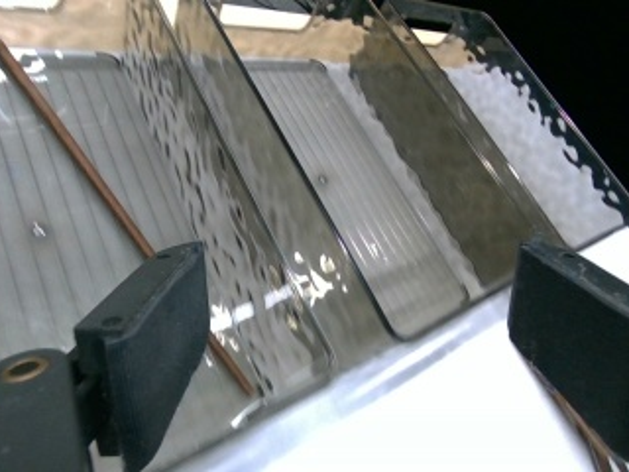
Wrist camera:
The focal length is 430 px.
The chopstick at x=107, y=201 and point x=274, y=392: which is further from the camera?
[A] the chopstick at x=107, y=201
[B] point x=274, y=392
A
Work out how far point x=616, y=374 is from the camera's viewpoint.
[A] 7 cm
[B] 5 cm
A
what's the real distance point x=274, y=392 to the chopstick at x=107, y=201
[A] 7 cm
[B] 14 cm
B
